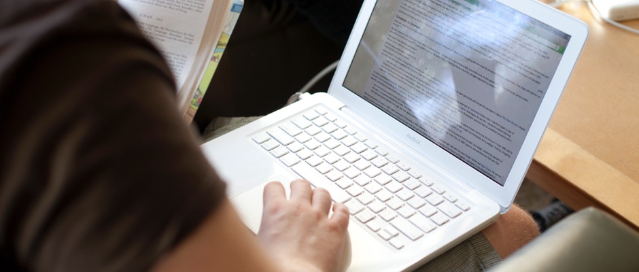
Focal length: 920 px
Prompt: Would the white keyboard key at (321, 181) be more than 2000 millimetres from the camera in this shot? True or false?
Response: false

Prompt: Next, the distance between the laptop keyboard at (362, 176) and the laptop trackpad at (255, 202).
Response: ~134 millimetres

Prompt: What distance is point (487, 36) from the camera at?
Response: The camera is 1062 millimetres from point (487, 36).

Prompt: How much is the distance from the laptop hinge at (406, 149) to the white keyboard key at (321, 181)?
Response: They're about 122 millimetres apart.

